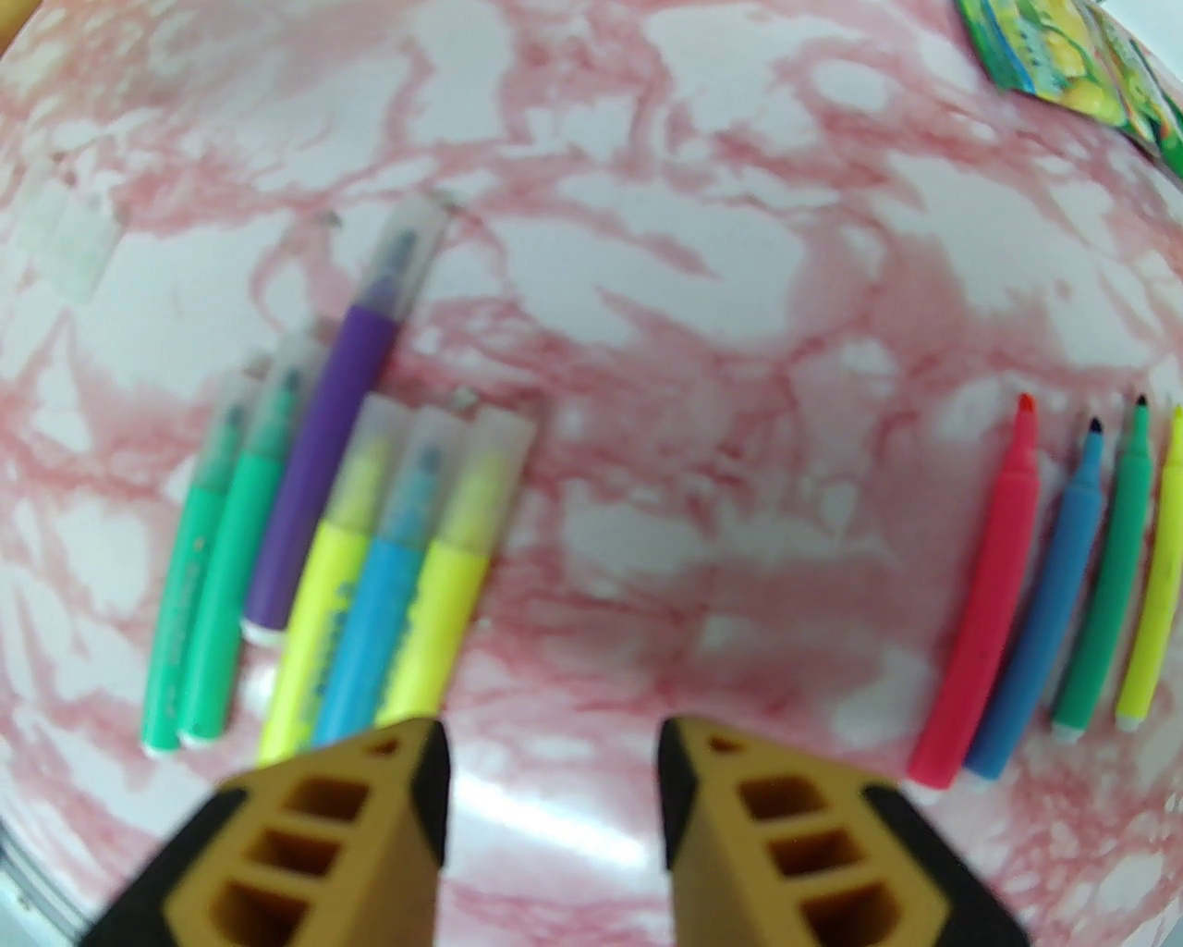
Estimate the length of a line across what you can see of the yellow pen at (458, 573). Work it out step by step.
Actual size ≈ 1.5 cm
Edge pixels: (425, 562), (482, 582)
Size in pixels = √((482 - 425)² + (582 - 562)²) = 60 px
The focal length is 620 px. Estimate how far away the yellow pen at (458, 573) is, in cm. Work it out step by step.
Distance from the camera = focal length · actual size / size in pixels = 620 · 1.5 / 60 = 15.5 cm
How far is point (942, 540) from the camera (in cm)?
14.6
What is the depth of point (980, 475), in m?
0.147
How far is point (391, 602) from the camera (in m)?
0.148
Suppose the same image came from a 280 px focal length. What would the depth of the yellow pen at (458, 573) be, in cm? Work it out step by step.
Distance from the camera = focal length · actual size / size in pixels = 280 · 1.5 / 60 = 7.0 cm
